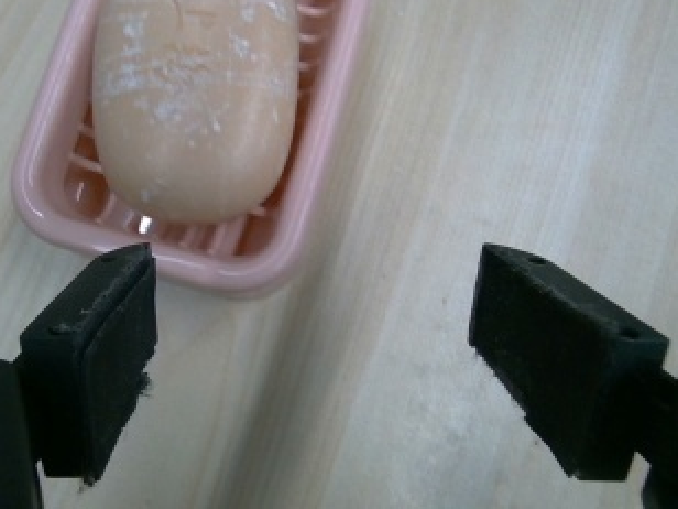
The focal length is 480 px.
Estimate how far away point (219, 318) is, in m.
0.16
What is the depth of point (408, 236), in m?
0.16
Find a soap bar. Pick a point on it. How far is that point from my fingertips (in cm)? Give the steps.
Where the fingertips would meet: pixel (313, 276), depth ≈ 11.4 cm
Soap bar: pixel (197, 40), depth ≈ 12.3 cm
Ahead = object depth − fingertip depth = 12.3 − 11.4 = 0.9 cm
Right of the fingertips ≈ -2.9 cm
Down from the fingertips ≈ -6.0 cm
Straight-line distance = √(ahead² + right² + down²) = √(0.9² + (-2.9)² + (-6.0)²) = 6.7 cm
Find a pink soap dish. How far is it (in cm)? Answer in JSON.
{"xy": [60, 195], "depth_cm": 14.4}
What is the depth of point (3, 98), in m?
0.17
